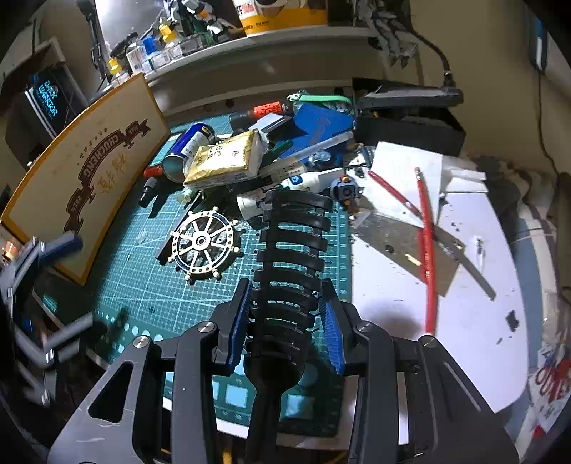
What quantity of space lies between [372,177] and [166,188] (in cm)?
25.7

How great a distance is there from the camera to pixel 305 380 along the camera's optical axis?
12.1 cm

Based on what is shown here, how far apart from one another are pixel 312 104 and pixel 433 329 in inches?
12.27

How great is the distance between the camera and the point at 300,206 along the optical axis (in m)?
0.10

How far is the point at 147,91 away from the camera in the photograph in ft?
0.94

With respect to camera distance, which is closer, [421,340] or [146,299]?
[421,340]

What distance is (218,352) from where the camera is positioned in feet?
0.23

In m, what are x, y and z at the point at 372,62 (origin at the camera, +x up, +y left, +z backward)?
(0.319, -0.168, -0.305)

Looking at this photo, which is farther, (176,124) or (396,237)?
(176,124)

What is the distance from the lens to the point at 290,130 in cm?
24.0

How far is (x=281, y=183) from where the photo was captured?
7.77 inches

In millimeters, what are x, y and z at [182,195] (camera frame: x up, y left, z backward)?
(38, 112, -223)

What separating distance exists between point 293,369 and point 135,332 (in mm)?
161

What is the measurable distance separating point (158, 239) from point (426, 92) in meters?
0.36

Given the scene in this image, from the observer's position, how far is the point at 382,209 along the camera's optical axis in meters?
0.19

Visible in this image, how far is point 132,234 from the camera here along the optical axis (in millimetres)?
231

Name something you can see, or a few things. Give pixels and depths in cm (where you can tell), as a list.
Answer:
- printed cardboard box (82, 178)
- black case (407, 125): 20.2 cm
- gold packet (225, 161): 18.4 cm
- green cutting mat (143, 286): 18.4 cm
- black vented hairbrush (291, 250)
- blue can (189, 146): 24.1 cm

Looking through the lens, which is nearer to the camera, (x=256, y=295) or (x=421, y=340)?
(x=421, y=340)
